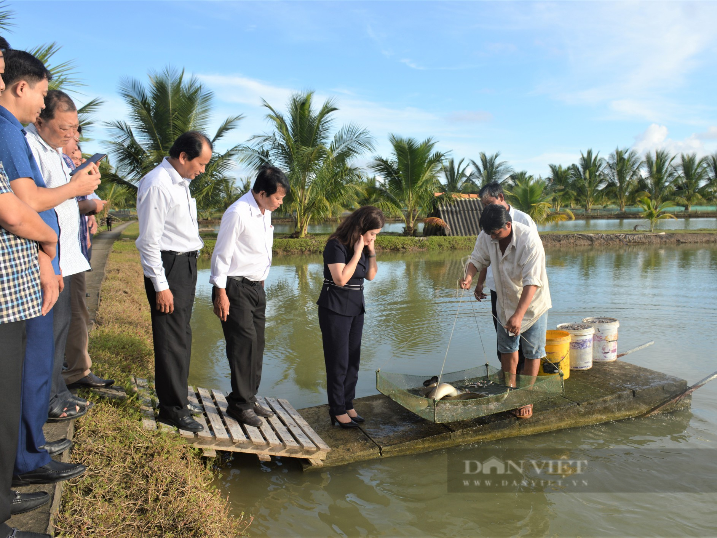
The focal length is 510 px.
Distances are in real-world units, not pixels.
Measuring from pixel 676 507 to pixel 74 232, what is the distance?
4527mm

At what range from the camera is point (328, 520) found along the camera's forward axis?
3.41 meters

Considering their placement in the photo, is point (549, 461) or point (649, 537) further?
point (549, 461)

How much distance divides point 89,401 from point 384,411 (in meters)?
2.45

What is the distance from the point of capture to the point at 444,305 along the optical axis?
1013 cm

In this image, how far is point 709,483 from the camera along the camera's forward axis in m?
3.84

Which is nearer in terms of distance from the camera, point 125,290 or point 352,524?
point 352,524

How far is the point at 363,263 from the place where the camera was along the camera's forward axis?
4274 millimetres

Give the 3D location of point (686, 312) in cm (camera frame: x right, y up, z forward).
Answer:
(585, -78, 918)

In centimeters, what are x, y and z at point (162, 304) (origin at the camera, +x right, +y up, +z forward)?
(-133, -24, 347)

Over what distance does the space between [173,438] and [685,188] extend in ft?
171

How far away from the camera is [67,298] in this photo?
339cm

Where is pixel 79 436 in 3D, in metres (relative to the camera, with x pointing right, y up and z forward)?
(-1.84, -1.10, 3.37)

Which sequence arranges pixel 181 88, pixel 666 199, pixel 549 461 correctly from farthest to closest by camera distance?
1. pixel 666 199
2. pixel 181 88
3. pixel 549 461

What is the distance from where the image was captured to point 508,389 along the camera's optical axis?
4467 mm

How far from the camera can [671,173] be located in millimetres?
42500

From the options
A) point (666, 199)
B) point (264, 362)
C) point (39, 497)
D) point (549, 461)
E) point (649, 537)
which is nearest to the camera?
point (39, 497)

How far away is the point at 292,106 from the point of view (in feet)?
72.6

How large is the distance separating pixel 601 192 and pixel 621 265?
3389cm

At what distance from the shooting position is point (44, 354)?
2701 mm

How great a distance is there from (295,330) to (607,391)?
4.75 metres

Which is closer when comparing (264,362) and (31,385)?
(31,385)

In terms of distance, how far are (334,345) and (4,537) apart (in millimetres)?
2485
